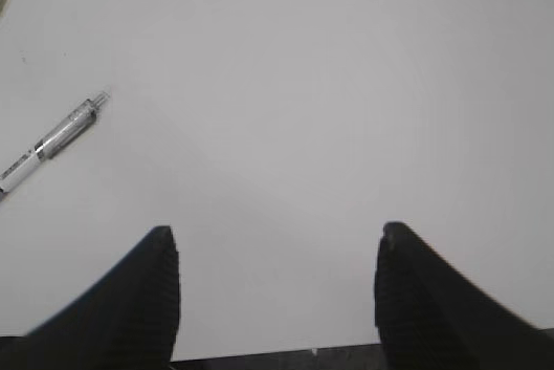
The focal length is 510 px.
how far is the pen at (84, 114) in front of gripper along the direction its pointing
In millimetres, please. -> 247
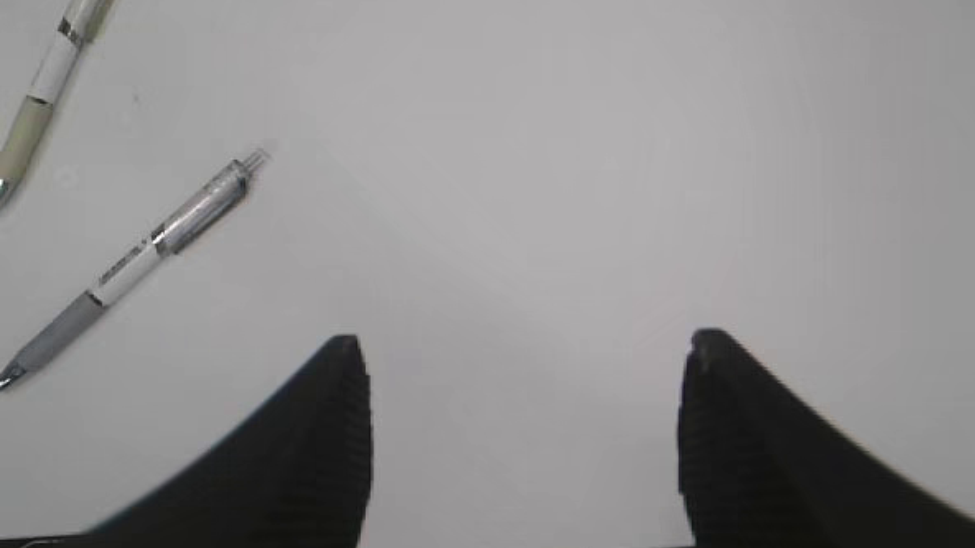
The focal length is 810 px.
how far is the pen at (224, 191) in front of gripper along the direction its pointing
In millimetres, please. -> 243
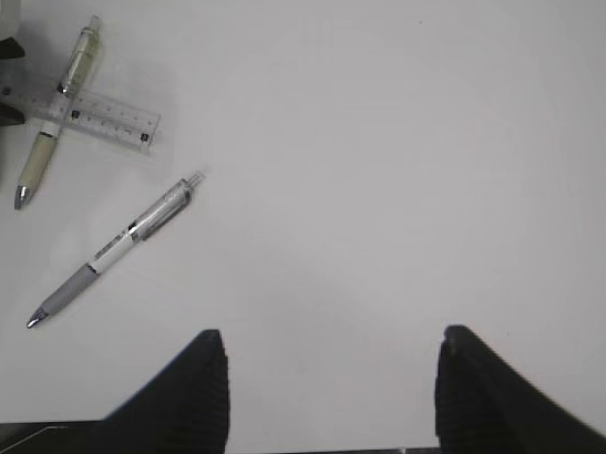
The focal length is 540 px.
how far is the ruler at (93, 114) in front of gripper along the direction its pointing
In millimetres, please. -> 295
